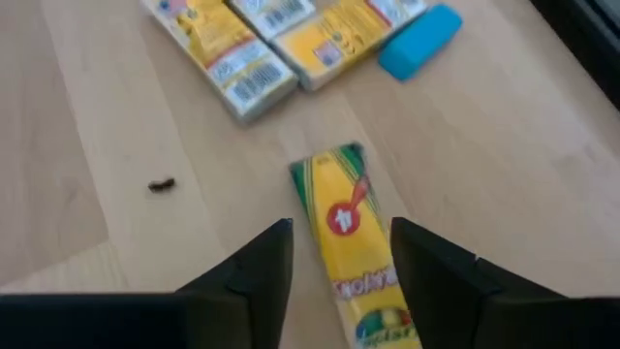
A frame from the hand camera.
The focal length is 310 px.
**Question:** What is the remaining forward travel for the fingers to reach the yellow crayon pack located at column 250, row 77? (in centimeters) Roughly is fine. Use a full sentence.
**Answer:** Counting only the direction the gripper points, the yellow crayon pack located at column 250, row 77 is ahead of the jaw tips by 7 centimeters.

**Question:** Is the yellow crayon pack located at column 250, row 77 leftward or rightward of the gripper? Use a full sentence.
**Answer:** In this image, the yellow crayon pack located at column 250, row 77 sits on the gripper's left.

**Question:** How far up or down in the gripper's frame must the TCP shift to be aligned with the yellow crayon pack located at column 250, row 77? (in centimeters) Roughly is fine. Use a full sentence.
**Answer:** For the arm to point straight at the yellow crayon pack located at column 250, row 77, its up/down shift in the gripper frame is 5 centimeters up.

